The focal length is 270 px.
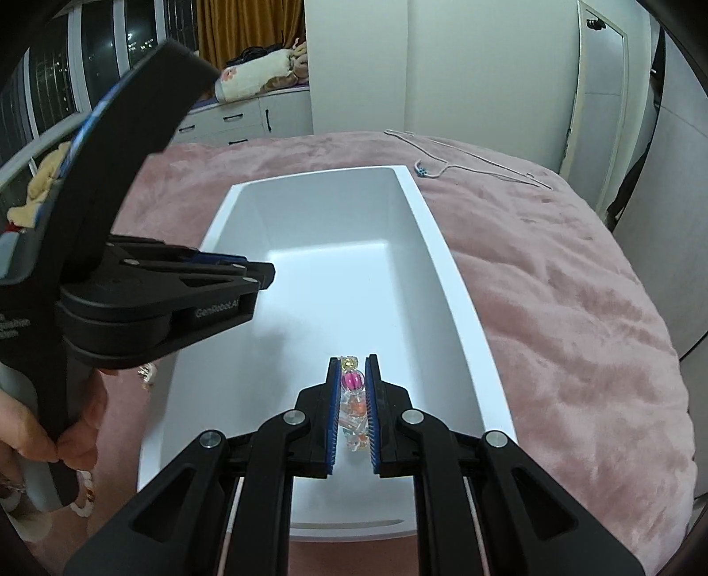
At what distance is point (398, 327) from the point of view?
25.1 centimetres

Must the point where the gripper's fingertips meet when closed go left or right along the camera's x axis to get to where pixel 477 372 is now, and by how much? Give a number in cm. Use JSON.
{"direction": "right", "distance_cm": 5.7}

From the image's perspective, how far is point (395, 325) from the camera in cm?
25.3

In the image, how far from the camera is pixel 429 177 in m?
0.397

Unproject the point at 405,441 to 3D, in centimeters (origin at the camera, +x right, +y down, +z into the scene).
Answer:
(1.4, 4.1, 6.7)

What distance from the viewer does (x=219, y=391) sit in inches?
6.81

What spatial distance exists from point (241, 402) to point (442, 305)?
0.176 metres

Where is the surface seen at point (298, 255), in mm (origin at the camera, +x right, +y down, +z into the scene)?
(-67, -46, 318)

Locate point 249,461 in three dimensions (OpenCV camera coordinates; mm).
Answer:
(-25, 41, 53)

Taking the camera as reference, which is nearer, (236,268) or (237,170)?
(236,268)

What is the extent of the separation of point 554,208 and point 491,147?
88.1cm

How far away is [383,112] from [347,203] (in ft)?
3.008

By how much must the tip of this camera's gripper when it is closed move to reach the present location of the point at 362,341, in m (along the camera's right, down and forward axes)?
(0.007, 0.006, 0.114)

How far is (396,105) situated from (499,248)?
0.926 metres

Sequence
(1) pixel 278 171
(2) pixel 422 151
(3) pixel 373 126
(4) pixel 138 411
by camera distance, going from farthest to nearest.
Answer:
1. (3) pixel 373 126
2. (2) pixel 422 151
3. (1) pixel 278 171
4. (4) pixel 138 411

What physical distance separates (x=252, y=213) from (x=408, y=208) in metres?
0.165

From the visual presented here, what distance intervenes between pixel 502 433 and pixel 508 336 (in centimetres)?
19.3

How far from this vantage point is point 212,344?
0.568 ft

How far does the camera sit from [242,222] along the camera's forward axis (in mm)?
246

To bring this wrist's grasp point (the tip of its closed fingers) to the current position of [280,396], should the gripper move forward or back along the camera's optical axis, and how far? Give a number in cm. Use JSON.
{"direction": "forward", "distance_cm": 8.1}

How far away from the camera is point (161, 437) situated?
0.098 m

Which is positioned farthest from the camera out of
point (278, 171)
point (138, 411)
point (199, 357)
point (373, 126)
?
point (373, 126)

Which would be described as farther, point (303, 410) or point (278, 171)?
point (278, 171)

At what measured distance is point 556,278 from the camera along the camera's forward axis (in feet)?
0.868

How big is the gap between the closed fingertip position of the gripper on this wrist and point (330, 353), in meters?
0.110

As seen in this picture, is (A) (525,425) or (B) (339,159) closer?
(A) (525,425)

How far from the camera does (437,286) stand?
16.1 centimetres
